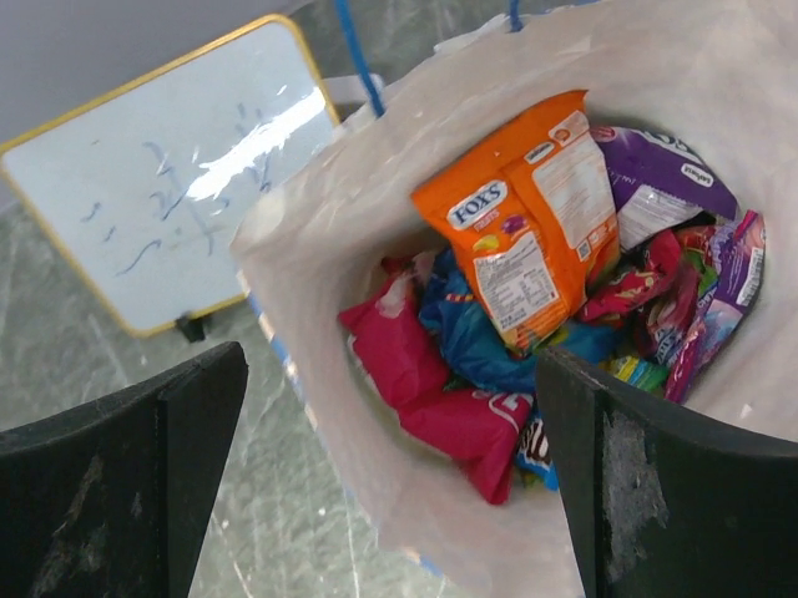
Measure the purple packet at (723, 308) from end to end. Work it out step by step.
Physical span ≈ 10.5 cm
Edges: (696, 375), (761, 217)
Span in the image = √((761 - 696)² + (375 - 217)²) = 171 px
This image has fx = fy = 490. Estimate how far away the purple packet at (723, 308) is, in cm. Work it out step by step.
Depth = focal length · physical span / span in the image = 490 · 10.5 / 171 = 30.1 cm
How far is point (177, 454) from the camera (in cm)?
10.4
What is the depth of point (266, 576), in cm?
50.8
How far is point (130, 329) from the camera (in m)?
0.507
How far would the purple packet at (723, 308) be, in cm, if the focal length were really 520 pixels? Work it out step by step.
Depth = focal length · physical span / span in the image = 520 · 10.5 / 171 = 31.9 cm
